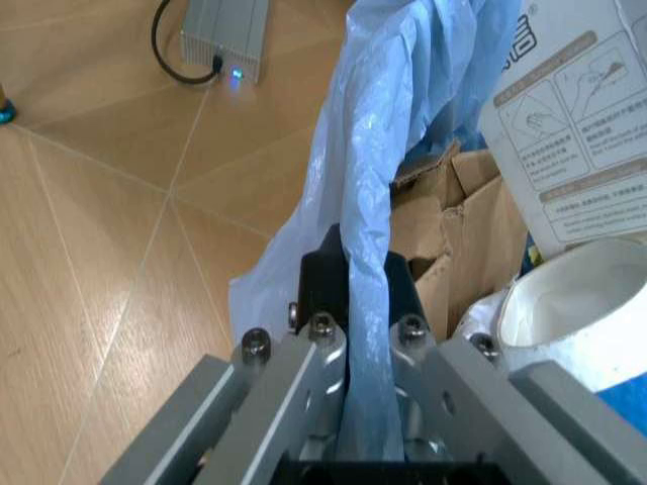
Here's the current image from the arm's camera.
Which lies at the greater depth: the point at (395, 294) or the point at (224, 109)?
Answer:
My answer is the point at (224, 109).
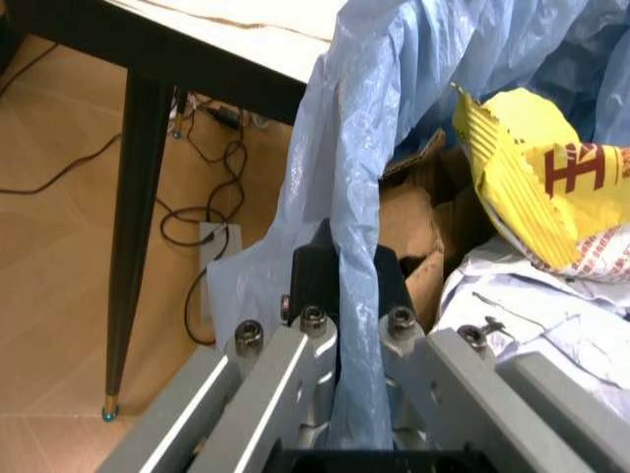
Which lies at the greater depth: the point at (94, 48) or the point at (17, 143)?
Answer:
My answer is the point at (17, 143).
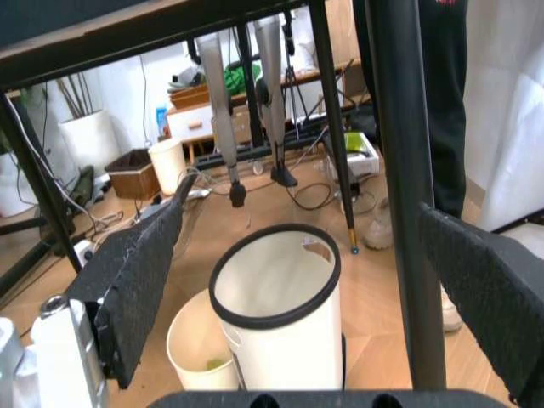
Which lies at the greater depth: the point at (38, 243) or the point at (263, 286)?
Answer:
My answer is the point at (38, 243).
